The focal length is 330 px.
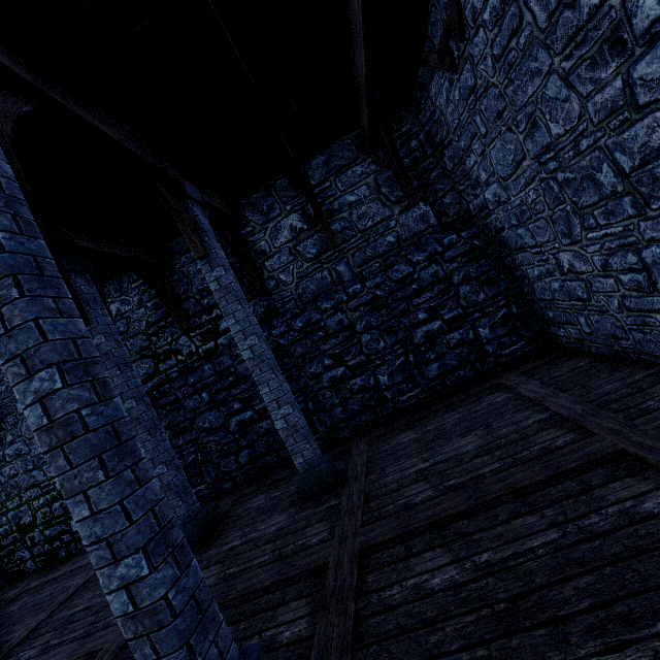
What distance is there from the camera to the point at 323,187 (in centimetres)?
743

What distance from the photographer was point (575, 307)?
519 cm

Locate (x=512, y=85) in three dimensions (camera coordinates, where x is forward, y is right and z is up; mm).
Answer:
(4188, 2310, 3108)

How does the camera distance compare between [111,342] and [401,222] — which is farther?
[401,222]

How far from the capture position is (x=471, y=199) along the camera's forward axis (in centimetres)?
670

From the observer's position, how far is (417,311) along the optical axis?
6.84 metres

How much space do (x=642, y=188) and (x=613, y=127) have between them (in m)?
0.65

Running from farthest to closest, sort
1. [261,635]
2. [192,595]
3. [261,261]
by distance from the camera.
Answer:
[261,261], [261,635], [192,595]

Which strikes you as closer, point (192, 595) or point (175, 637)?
point (175, 637)

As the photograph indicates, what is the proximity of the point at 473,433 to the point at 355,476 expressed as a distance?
186 cm

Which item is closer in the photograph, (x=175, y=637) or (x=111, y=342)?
(x=175, y=637)

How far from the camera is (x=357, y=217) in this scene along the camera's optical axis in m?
7.35

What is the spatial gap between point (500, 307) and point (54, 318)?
6832 millimetres

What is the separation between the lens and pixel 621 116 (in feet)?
9.99

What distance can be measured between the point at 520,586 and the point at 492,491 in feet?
3.46

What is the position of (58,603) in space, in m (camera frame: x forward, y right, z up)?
(5.86, -4.83, -4.86)

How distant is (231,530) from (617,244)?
6714mm

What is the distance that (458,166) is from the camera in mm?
6641

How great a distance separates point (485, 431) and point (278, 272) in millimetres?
5314

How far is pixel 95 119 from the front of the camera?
3.82 metres

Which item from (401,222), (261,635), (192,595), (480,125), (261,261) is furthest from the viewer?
(261,261)

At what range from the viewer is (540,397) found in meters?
4.63

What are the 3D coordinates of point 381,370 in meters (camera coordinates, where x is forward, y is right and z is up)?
(6.93, 1.07, -0.86)
